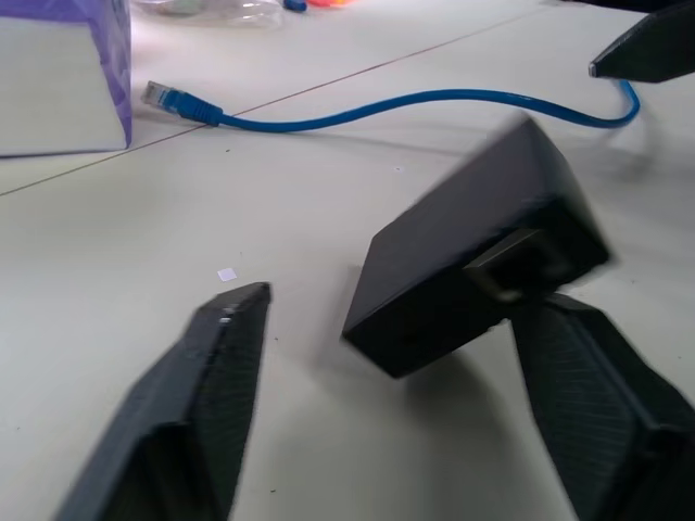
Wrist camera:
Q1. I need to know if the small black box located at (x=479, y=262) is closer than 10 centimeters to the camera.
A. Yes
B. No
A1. A.

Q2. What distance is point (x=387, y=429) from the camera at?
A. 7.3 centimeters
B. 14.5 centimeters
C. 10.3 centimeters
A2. C.

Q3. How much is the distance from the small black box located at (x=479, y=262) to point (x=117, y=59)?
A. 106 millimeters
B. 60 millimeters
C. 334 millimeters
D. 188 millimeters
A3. D.

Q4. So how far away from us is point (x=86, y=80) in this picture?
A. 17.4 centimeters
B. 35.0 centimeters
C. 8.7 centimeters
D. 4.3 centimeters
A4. A.

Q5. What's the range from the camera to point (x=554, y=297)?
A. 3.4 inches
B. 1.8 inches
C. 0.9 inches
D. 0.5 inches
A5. A.

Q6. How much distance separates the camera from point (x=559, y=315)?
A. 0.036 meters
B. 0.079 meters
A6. B.

